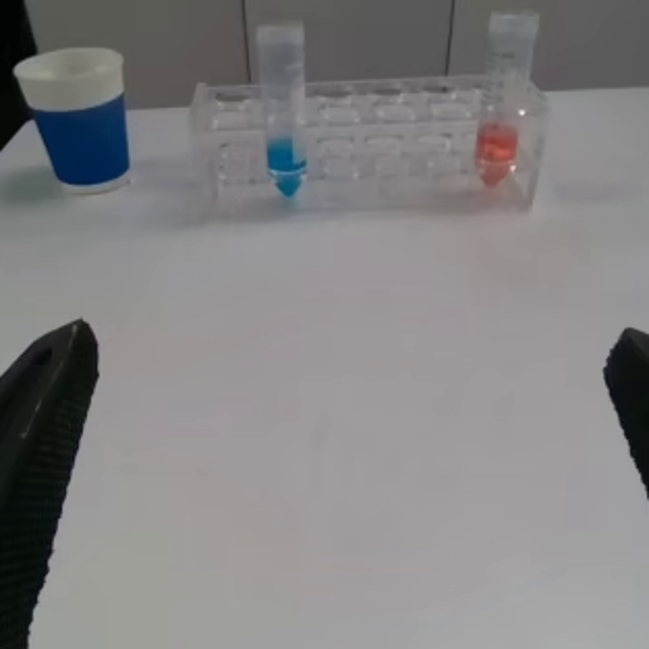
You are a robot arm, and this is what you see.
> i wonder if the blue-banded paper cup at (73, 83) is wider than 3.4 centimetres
Yes.
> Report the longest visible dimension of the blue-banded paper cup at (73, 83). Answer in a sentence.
At its longest, the blue-banded paper cup at (73, 83) measures roughly 10.6 centimetres.
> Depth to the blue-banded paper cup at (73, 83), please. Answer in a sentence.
The distance between the lens and the blue-banded paper cup at (73, 83) is 46.5 centimetres.
